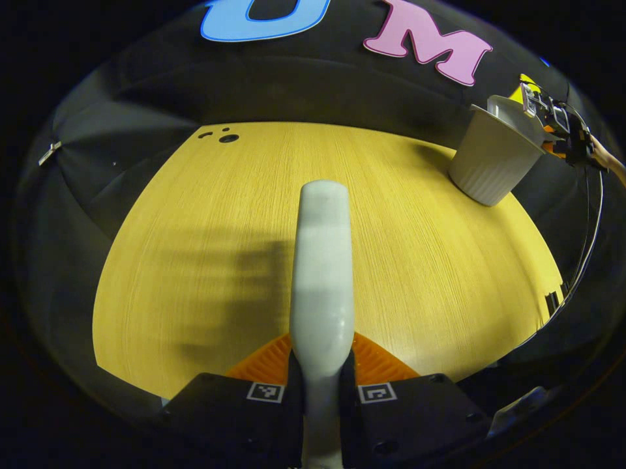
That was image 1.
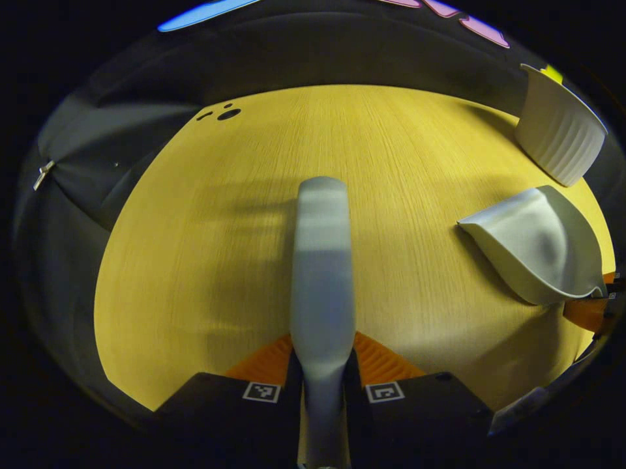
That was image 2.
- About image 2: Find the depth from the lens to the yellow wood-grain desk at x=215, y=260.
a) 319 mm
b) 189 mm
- b)
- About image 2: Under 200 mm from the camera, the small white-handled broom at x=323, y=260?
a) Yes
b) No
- a)
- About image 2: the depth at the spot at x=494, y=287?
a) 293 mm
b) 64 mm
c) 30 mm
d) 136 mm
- d)
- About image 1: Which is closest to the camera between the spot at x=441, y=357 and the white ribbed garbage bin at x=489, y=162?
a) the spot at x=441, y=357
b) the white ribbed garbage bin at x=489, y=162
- a)
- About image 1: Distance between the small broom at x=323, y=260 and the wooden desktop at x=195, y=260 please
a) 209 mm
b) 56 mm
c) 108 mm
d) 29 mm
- a)
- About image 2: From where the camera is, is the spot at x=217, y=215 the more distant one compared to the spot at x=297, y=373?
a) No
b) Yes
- b)
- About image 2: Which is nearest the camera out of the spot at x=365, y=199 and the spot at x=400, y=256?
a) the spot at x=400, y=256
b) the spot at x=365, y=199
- a)
